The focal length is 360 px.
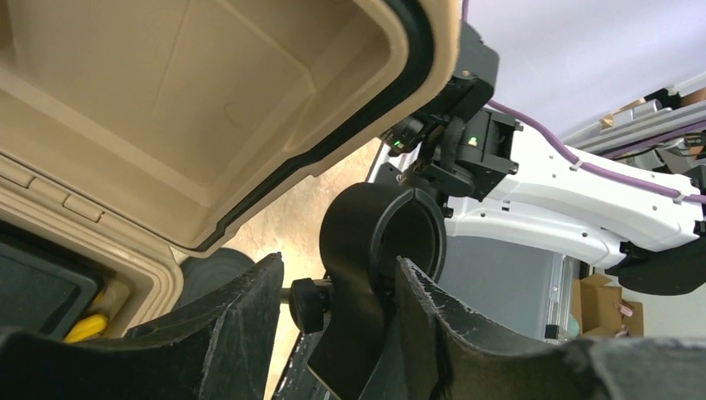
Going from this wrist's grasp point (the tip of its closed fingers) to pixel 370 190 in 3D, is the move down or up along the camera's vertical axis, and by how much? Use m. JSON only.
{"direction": "up", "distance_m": 0.030}

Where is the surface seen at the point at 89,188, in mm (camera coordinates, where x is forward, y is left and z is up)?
(215, 164, 9)

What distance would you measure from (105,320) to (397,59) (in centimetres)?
37.5

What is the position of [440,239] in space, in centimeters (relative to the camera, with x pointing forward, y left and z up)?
(15.7, -3.6, -1.6)

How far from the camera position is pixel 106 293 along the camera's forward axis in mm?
343

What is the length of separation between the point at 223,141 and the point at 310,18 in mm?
95

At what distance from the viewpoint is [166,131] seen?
19.6cm

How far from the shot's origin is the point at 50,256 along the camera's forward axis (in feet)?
0.798

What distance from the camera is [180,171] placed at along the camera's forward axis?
0.230 meters

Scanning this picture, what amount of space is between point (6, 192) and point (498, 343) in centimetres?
26.8

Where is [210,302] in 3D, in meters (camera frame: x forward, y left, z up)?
(0.091, 0.038, -0.025)

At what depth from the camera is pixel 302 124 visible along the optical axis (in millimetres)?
123

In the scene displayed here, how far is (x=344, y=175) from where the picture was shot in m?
0.555

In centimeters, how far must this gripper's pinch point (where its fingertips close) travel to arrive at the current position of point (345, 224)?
1.6

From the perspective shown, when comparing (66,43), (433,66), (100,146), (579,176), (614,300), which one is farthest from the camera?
(614,300)

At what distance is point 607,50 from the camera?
54.6cm

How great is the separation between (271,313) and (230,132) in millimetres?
100

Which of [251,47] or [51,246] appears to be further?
[51,246]

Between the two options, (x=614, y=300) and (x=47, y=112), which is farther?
(x=614, y=300)

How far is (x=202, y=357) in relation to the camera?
66 mm

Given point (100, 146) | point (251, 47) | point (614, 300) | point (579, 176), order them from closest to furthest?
point (251, 47)
point (100, 146)
point (579, 176)
point (614, 300)

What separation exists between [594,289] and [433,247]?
2.823 meters

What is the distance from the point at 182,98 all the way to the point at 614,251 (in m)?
0.403

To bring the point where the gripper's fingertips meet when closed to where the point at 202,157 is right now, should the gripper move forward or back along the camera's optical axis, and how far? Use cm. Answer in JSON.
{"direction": "forward", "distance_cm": 5.9}

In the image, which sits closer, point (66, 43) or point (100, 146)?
point (66, 43)

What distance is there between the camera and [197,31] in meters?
0.135

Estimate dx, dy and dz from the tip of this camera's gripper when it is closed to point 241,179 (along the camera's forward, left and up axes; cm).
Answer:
(2.3, 4.8, 3.6)
